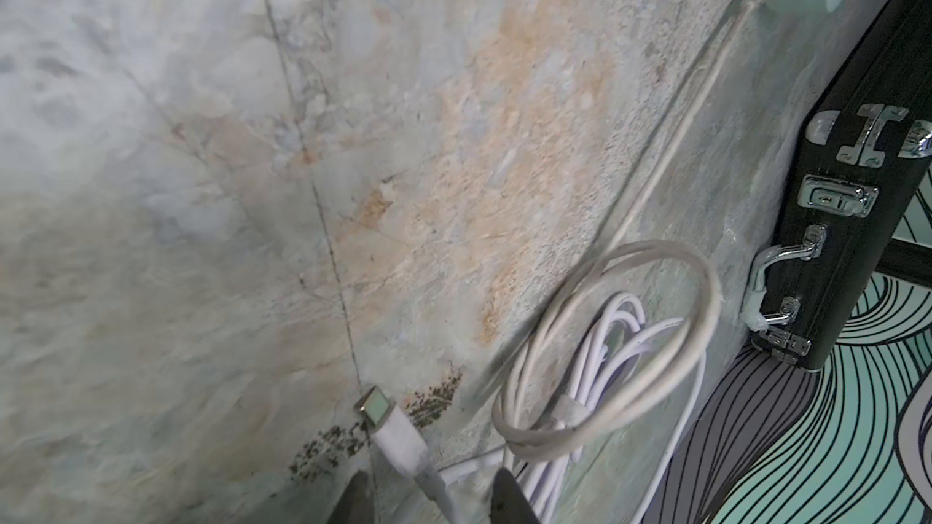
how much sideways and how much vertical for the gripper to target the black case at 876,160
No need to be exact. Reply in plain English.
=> Getting the TCP in line with the black case at 876,160 takes 295 mm right and 20 mm up.
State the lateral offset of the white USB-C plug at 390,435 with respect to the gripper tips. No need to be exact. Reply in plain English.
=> In the left-right direction, the white USB-C plug at 390,435 is displaced from the claw by 10 mm left.
